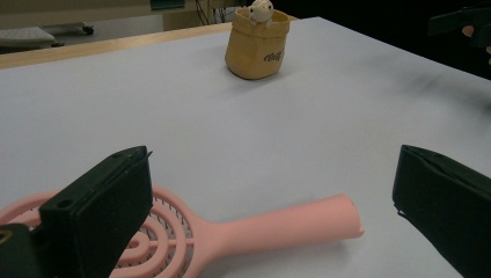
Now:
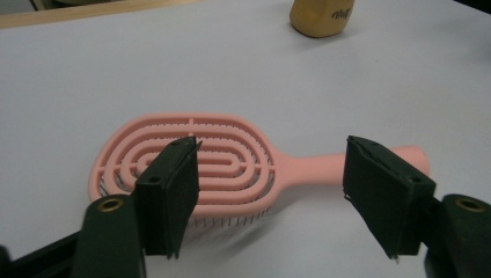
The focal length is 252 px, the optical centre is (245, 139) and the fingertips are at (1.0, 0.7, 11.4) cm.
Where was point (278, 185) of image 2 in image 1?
[196, 264]
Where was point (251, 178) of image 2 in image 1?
[163, 261]
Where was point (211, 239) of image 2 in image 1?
out of view
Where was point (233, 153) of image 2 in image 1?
[143, 229]
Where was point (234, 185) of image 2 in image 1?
[139, 275]
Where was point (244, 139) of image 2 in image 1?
[157, 209]
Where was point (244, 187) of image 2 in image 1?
[153, 274]
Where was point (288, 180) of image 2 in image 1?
[210, 253]
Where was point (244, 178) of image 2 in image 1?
[153, 263]
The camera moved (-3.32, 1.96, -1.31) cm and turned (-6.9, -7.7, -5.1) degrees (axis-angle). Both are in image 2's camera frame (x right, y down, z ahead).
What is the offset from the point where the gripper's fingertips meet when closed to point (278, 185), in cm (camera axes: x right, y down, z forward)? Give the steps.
Match in image 1: (196, 264)
Lens distortion: small
Corrected for the turn = (196, 264) rotated by (6.9, 7.7, 5.1) degrees = (223, 223)
Shift in x = 223 − 278 = -55 px
Pixels from centre = 223 − 245 = -22 px
Depth = (focal length × move right − pixels from centre × move ahead) ÷ shift = (252 × (-3.32) − (-22) × (-1.31)) ÷ (-55) = (-836.64 − 28.82) ÷ (-55) = -865.46 ÷ (-55) = 15.7 cm
Right of the camera = (x − centre x) × depth ÷ focal length = (278 − 245) × 15.7 ÷ 252 = 2.1 cm
Down from the camera = (y − centre y) × depth ÷ focal length = (185 − 139) × 15.7 ÷ 252 = 2.9 cm
Offset = (right, down, depth) − fingertips = (2.1, 2.9, 15.7) − (1.0, 0.7, 11.4) = (1.1, 2.2, 4.3) cm
Would the fingertips close on that exact spot? no
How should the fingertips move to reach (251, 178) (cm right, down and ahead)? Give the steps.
Match in image 1: (163, 261)
Lens distortion: small
Corrected for the turn = (163, 261) rotated by (6.9, 7.7, 5.1) degrees = (194, 216)
Shift in x = 194 − 251 = -57 px
Pixels from centre = 194 − 245 = -51 px
Depth = (focal length × move right − pixels from centre × move ahead) ÷ shift = (252 × (-3.32) − (-51) × (-1.31)) ÷ (-57) = (-836.64 − 66.81) ÷ (-57) = -903.45 ÷ (-57) = 15.9 cm
Right of the camera = (x − centre x) × depth ÷ focal length = (251 − 245) × 15.9 ÷ 252 = 0.4 cm
Down from the camera = (y − centre y) × depth ÷ focal length = (178 − 139) × 15.9 ÷ 252 = 2.5 cm
Offset = (right, down, depth) − fingertips = (0.4, 2.5, 15.9) − (1.0, 0.7, 11.4) = (-0.6, 1.8, 4.5) cm
Would the fingertips close on that exact spot? no
